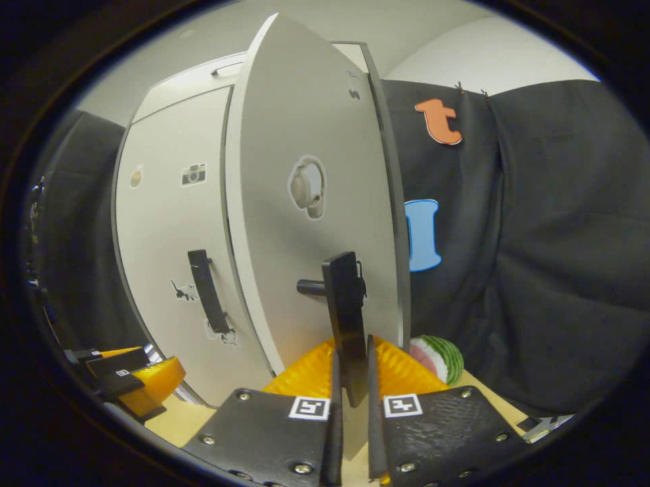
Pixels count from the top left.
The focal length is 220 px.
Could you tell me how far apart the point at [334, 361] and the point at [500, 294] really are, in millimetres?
Around 641 millimetres.

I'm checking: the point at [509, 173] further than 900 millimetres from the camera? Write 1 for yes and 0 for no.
0

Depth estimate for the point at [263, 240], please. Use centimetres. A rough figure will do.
Around 11 centimetres.

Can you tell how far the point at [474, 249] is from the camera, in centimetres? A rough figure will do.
Around 48 centimetres.

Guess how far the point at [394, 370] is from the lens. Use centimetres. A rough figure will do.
Around 9 centimetres.

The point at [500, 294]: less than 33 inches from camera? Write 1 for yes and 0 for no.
1

